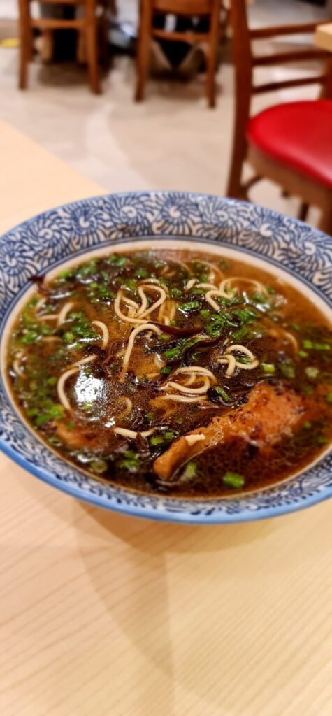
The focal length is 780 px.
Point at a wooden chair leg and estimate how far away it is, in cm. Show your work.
Position in the image: (212, 57)
Edges: (210, 106), (217, 7)
Span in pixels = √((217 − 210)² + (106 − 7)²) = 99 px
True span ≈ 37.0 cm
Depth = focal length × true span ÷ span in pixels = 780 × 37.0 ÷ 99 = 291.5 cm
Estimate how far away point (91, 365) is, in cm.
106.9
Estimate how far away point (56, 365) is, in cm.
108.3
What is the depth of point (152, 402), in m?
1.042
